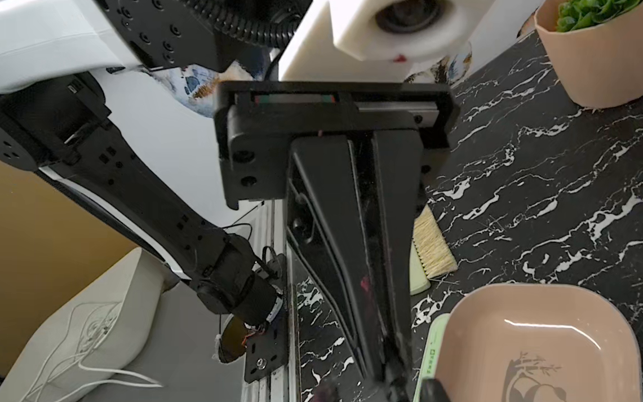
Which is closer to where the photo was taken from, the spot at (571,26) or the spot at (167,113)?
spot at (571,26)
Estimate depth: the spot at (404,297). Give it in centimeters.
12.2
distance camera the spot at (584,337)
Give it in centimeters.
26.7
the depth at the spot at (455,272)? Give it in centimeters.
43.6
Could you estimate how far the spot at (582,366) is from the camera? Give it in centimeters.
26.3
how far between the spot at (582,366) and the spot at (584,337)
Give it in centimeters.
2.0
